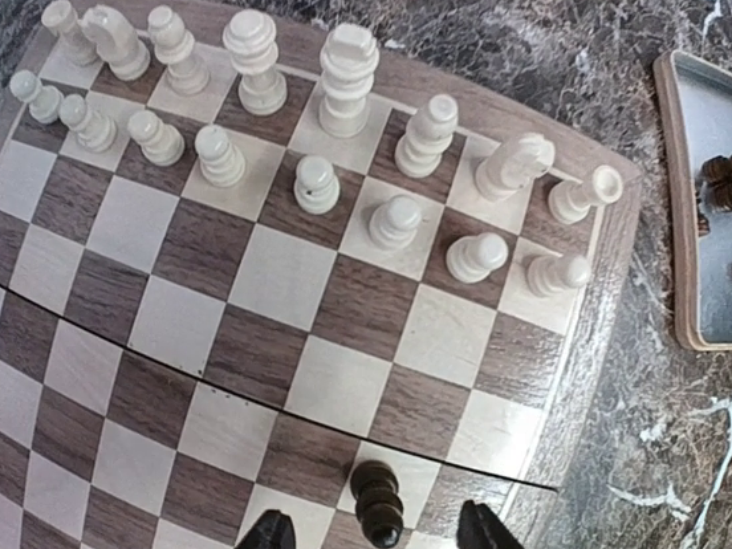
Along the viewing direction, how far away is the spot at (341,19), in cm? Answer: 19.4 centimetres
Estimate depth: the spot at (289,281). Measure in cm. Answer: 15.5 centimetres
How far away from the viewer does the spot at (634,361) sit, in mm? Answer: 191 millimetres
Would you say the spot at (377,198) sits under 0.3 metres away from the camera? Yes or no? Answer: yes
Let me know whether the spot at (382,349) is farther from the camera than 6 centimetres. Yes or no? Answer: yes
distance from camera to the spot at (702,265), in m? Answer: 0.199 metres
